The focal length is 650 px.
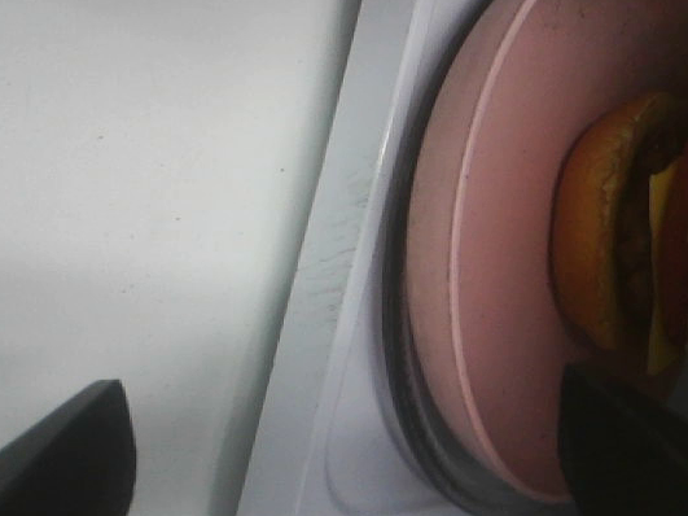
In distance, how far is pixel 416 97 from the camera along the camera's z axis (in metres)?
0.21

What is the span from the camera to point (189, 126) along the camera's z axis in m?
0.21

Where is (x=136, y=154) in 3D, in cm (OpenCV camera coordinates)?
(-6.5, -3.2, 20.2)

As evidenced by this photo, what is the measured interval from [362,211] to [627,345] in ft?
0.42

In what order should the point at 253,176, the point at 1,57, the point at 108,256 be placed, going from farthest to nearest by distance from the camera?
the point at 253,176 > the point at 108,256 > the point at 1,57

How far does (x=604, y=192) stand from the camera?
23.8 cm

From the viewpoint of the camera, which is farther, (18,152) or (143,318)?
(143,318)

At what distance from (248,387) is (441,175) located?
0.368 ft

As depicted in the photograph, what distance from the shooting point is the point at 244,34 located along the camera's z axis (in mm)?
219

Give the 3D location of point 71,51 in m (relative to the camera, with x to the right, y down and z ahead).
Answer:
(-0.078, -0.059, 0.186)

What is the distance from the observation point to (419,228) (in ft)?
0.63

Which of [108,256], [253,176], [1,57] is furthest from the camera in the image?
[253,176]

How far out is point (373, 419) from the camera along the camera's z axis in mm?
236

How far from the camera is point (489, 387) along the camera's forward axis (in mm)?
254

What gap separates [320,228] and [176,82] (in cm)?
6.6

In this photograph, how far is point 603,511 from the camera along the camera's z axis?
107mm

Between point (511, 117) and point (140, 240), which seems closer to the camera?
point (140, 240)

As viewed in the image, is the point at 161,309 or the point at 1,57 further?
the point at 161,309

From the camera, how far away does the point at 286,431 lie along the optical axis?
0.21 meters

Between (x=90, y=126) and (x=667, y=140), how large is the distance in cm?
19.9

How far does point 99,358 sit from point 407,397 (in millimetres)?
105

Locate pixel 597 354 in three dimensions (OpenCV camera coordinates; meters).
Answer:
(0.109, 0.041, 0.282)

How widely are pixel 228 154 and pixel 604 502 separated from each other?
0.16 m
